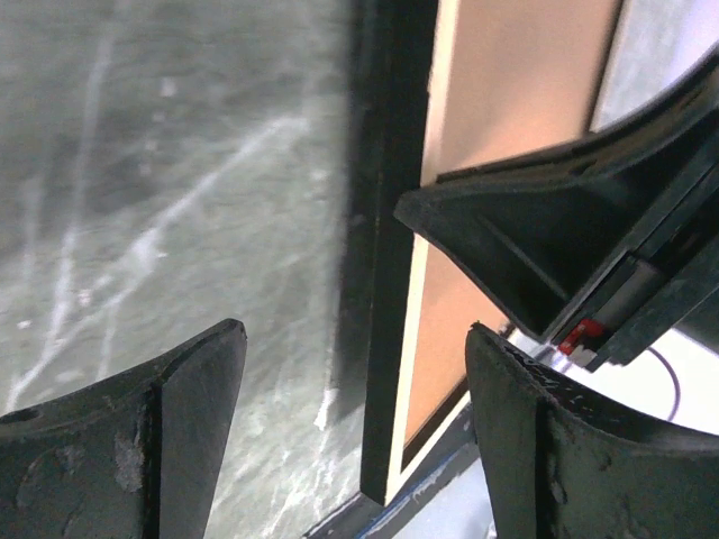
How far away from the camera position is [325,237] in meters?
0.27

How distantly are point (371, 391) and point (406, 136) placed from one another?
0.14 metres

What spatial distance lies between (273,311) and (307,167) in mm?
77

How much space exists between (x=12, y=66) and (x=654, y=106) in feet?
0.65

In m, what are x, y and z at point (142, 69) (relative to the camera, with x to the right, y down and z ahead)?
(-0.074, -0.068, 0.166)

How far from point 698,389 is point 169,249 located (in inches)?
33.65

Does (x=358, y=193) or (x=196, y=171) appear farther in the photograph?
(x=358, y=193)

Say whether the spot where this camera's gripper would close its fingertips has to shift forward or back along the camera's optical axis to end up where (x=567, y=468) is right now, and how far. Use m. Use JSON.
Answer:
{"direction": "back", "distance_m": 0.079}

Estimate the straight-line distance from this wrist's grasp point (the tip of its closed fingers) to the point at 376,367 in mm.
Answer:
120

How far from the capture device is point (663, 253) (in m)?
0.14

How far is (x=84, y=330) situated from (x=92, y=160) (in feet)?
0.21

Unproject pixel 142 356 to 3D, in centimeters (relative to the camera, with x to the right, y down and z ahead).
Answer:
(-9.3, 3.7, 20.9)

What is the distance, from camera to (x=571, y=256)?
16.9cm

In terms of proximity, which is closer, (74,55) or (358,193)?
(74,55)

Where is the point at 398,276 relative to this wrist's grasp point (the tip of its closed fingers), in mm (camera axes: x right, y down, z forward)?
(21, -15, 83)

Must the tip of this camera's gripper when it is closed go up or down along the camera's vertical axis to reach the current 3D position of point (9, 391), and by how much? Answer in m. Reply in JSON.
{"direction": "down", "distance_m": 0.025}

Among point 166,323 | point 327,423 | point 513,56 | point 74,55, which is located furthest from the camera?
point 327,423

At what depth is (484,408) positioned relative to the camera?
12.0 centimetres

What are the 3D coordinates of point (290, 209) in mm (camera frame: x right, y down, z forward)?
(-34, -29, 239)

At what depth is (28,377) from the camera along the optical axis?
0.581 ft

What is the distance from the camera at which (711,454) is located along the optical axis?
0.04m

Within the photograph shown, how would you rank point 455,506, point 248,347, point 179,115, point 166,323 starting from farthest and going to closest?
point 455,506 > point 248,347 > point 166,323 > point 179,115

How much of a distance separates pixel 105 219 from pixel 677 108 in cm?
18.9

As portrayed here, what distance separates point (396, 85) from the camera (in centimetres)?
19.9

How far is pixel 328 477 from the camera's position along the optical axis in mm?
369

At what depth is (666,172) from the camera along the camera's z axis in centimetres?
13.8

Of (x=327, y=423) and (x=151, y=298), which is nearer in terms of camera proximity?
(x=151, y=298)
